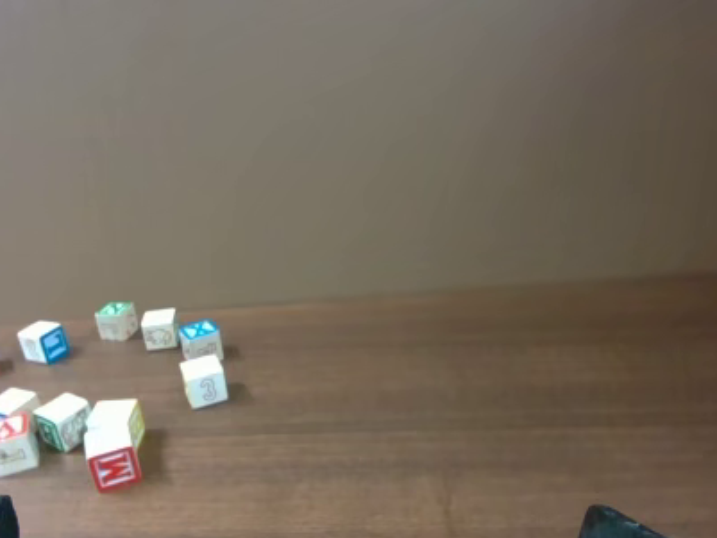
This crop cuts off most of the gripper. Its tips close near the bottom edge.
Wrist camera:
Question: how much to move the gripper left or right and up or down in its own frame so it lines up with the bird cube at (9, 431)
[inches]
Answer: To center the bird cube at (9, 431) on the tool axis, the gripper moves 8.1in left and 6.7in down.

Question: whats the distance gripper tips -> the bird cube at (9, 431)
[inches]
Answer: The gap between the jaw tips and the bird cube at (9, 431) is about 14.8in.

